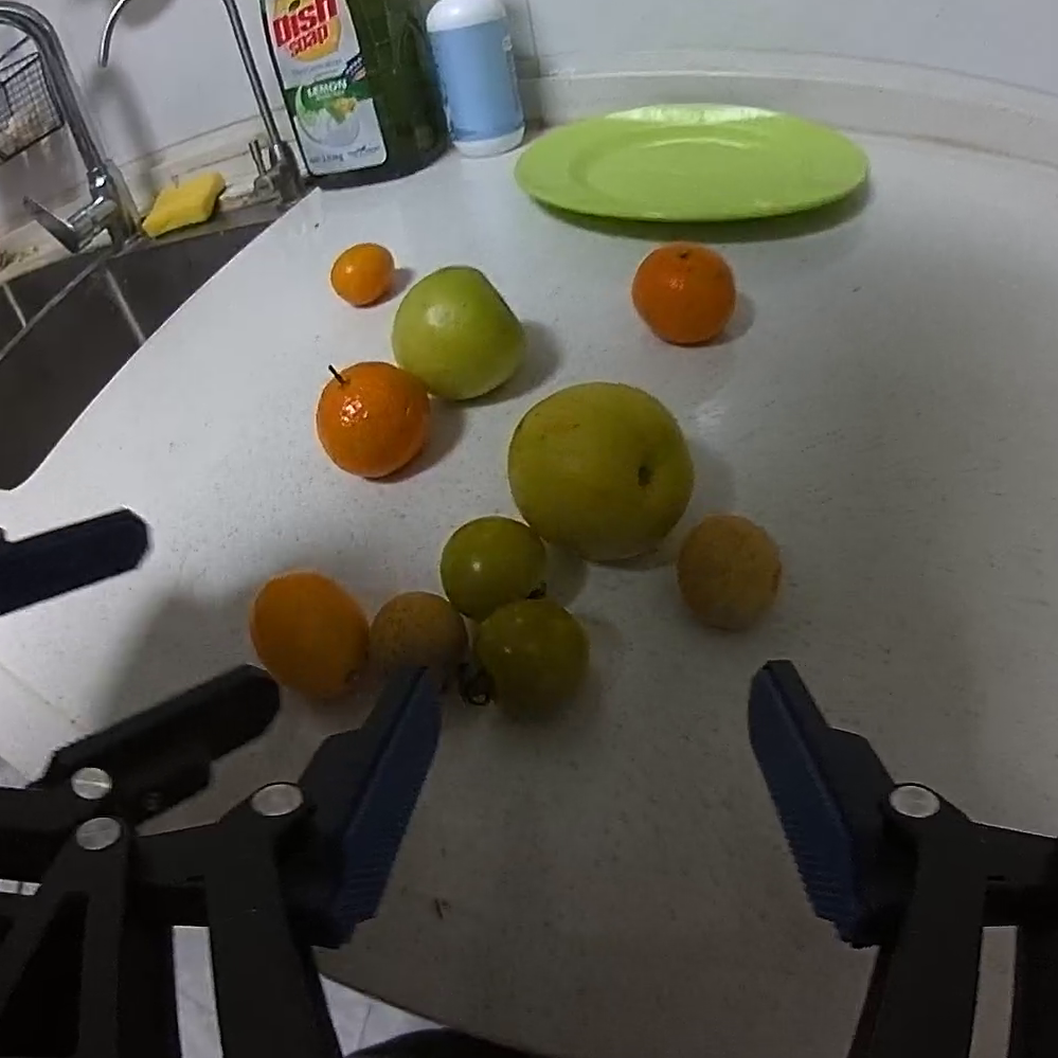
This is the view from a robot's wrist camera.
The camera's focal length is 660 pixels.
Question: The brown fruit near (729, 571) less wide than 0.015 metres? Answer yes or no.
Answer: No.

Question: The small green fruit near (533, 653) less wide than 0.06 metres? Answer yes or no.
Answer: Yes.

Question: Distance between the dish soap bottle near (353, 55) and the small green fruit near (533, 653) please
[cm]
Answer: Close to 45 centimetres.

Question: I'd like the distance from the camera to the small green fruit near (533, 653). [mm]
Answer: 150 millimetres or so.

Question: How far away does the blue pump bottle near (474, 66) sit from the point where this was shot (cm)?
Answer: I'd say 40 centimetres.

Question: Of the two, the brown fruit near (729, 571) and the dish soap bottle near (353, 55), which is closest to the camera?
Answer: The brown fruit, I think.

